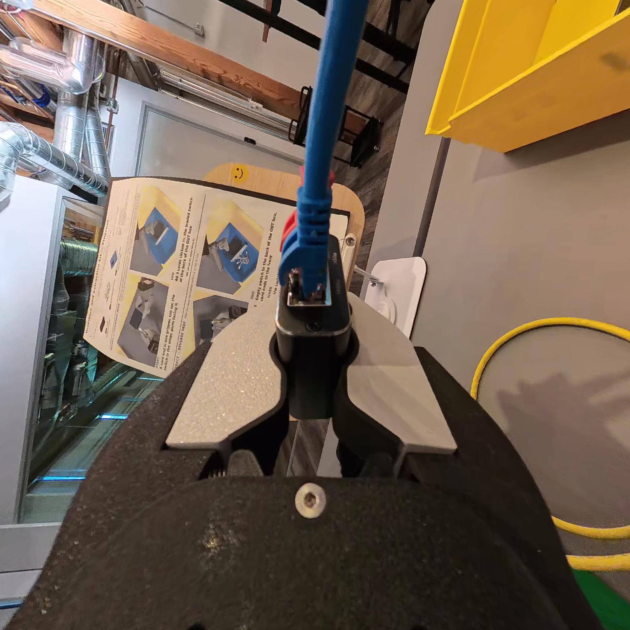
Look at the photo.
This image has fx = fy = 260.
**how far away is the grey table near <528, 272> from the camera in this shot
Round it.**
27 centimetres

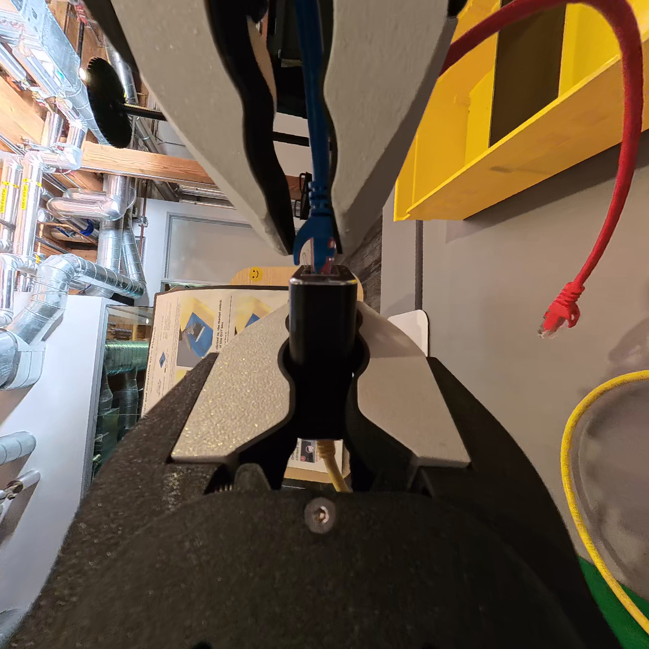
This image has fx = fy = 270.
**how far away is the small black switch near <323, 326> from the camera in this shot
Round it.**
9 centimetres

